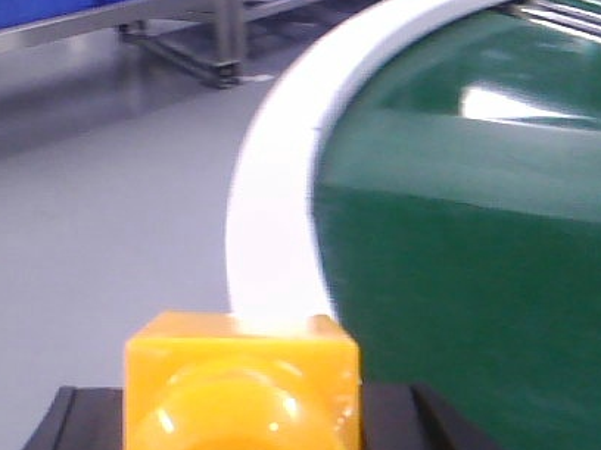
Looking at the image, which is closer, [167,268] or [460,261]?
[460,261]

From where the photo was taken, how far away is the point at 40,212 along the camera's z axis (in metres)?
2.06

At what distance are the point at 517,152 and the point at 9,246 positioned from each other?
60.88 inches

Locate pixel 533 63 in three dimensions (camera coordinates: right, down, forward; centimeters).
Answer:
(28.4, -19.8, 92.9)

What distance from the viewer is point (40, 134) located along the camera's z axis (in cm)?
247.1

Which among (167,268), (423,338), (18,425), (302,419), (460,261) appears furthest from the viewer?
(167,268)

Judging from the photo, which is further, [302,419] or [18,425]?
[18,425]

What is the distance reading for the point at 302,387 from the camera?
9.6 cm

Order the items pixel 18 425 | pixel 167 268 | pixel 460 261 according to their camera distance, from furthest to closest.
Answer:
pixel 167 268 > pixel 18 425 > pixel 460 261

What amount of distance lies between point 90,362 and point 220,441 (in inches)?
61.94

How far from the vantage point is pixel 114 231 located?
1985 mm

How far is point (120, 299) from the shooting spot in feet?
5.72

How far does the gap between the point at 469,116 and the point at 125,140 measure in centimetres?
182.0

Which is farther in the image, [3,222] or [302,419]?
[3,222]

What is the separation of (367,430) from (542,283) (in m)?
0.49

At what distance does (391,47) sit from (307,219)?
439mm

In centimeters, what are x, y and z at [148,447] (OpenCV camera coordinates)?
(-1.8, 2.6, 8.4)

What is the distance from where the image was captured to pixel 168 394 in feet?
0.30

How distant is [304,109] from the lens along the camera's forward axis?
71.9cm

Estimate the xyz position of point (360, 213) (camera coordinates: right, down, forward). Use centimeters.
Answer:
(5.1, -0.9, 62.8)

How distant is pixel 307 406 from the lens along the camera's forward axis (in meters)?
0.09

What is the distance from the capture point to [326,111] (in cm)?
72.9

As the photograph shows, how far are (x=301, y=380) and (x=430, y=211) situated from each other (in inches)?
22.00
